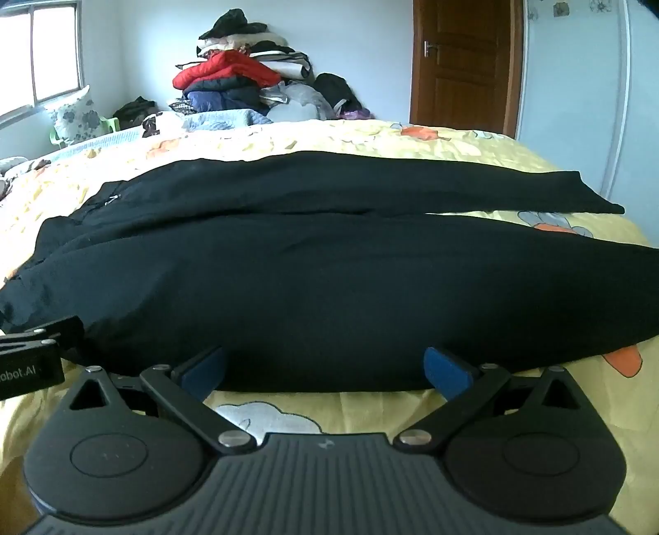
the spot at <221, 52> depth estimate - 139.7 cm.
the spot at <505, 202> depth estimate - 27.3 cm.
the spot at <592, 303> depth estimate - 15.3 cm.
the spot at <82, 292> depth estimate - 16.9 cm.
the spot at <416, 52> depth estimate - 186.4 cm.
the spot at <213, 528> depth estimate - 3.1 cm.
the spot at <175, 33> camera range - 176.9 cm.
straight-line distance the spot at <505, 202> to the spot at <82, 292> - 38.3 cm.
